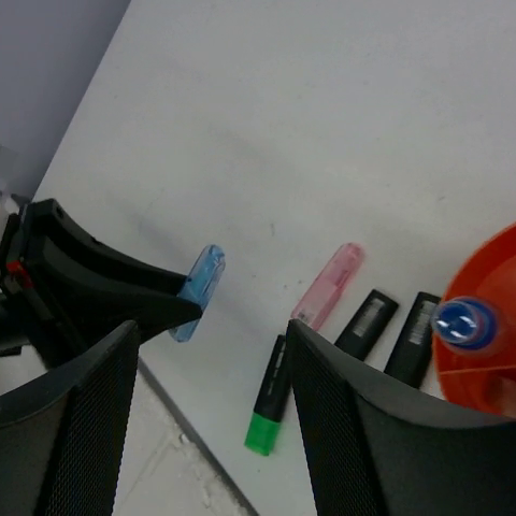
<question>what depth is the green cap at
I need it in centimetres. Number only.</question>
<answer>37.0</answer>
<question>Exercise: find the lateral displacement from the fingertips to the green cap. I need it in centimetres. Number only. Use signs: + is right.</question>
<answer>4.1</answer>
